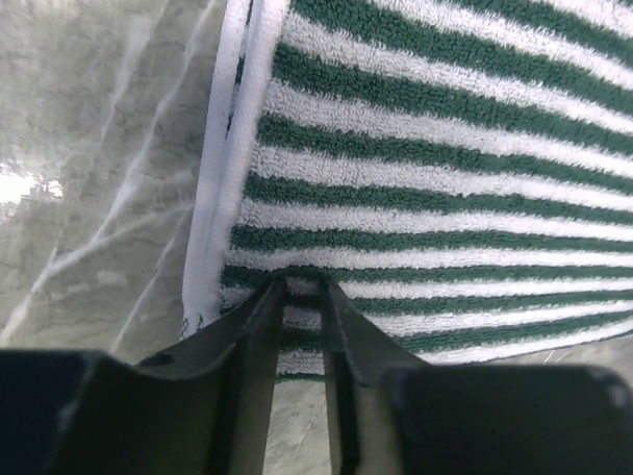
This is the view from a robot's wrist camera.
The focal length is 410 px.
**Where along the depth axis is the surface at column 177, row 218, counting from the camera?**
It's 13.1 cm away.

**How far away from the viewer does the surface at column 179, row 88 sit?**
About 11.7 cm.

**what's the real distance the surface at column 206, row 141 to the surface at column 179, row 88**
The distance is about 1.7 cm.

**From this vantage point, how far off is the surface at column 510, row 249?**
Close to 18.8 cm.

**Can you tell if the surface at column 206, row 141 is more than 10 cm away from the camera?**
yes

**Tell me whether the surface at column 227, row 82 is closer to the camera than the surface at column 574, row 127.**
yes

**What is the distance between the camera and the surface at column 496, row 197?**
Close to 17.0 cm.

